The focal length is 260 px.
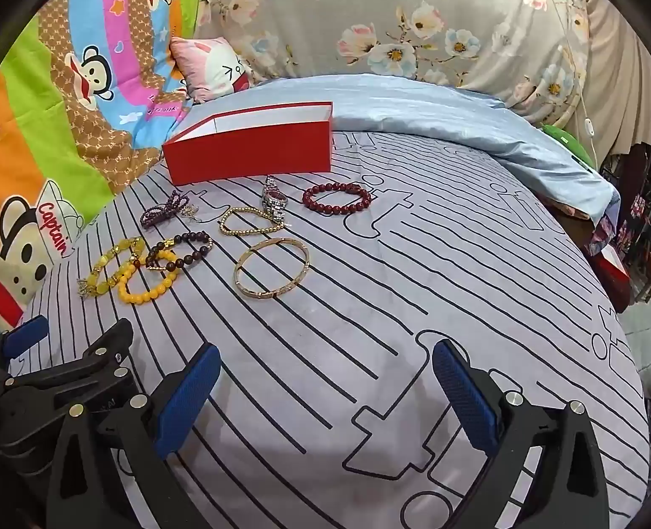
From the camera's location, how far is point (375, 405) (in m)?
0.118

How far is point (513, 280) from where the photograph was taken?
173 mm

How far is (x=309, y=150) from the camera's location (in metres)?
0.291

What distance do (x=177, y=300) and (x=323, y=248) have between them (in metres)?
0.123

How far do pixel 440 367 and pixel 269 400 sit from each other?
8.8 cm

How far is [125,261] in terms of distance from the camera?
20.0 cm

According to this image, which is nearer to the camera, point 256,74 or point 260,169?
point 260,169

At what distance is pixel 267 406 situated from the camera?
12.0 cm

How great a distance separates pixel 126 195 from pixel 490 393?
18.71 inches

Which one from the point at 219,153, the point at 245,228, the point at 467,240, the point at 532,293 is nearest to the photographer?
the point at 532,293

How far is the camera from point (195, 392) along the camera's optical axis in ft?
0.275

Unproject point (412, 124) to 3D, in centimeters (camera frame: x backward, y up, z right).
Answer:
(-42.5, 26.6, 16.3)

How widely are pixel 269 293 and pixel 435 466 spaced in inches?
5.77

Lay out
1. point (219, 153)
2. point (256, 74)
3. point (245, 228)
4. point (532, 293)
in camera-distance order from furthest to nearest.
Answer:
point (256, 74), point (219, 153), point (245, 228), point (532, 293)

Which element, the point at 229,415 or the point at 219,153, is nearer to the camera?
the point at 229,415

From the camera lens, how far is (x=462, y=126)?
43.4 centimetres

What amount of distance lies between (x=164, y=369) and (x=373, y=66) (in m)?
1.312

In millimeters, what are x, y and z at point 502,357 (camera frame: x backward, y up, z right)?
(-129, -57, 111)

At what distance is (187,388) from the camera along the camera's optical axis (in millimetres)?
77

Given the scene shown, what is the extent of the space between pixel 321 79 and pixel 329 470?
1.248 metres

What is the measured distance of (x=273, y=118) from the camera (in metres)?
0.417

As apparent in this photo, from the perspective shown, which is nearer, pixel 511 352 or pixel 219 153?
pixel 511 352

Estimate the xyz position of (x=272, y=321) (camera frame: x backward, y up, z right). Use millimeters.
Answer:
(-160, -36, -33)
